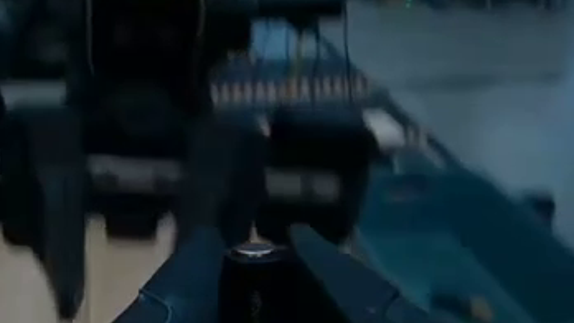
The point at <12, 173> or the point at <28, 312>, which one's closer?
point at <12, 173>

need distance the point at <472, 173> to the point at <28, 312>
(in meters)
0.428

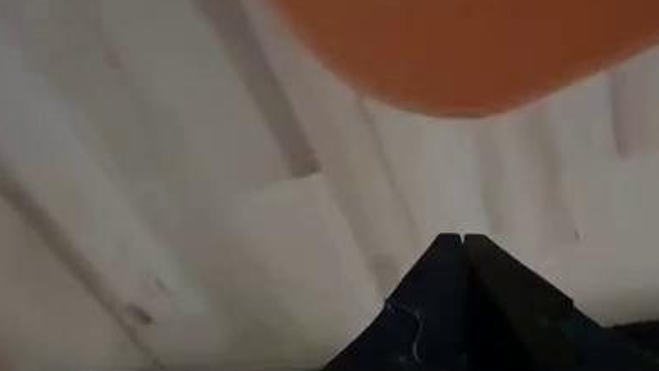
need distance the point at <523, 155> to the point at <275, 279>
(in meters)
0.128

